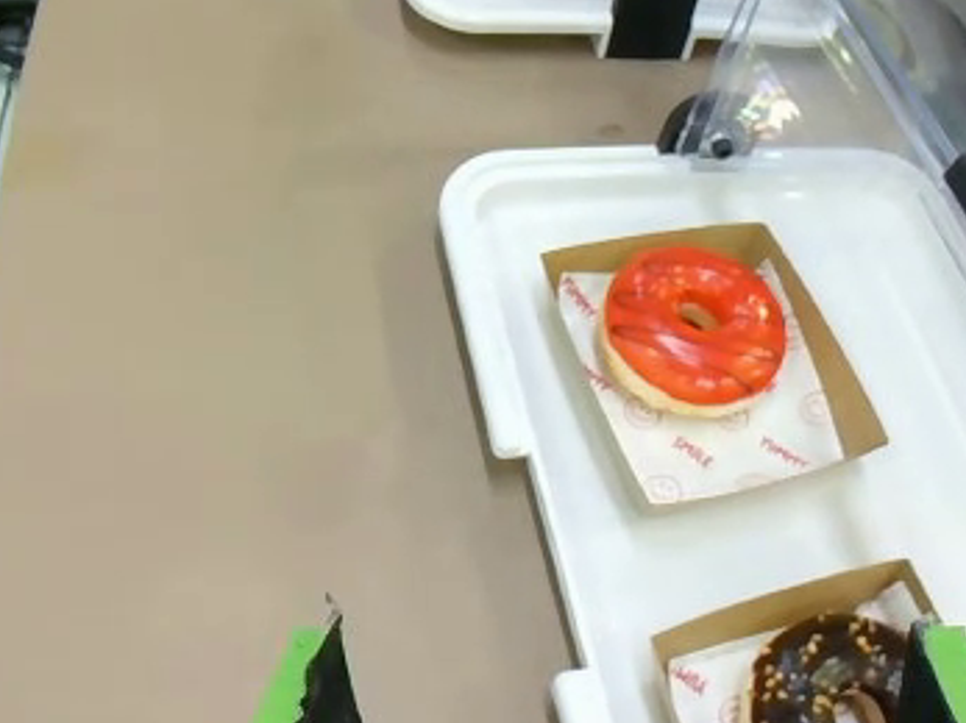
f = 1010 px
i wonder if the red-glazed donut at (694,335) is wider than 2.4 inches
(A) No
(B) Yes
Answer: B
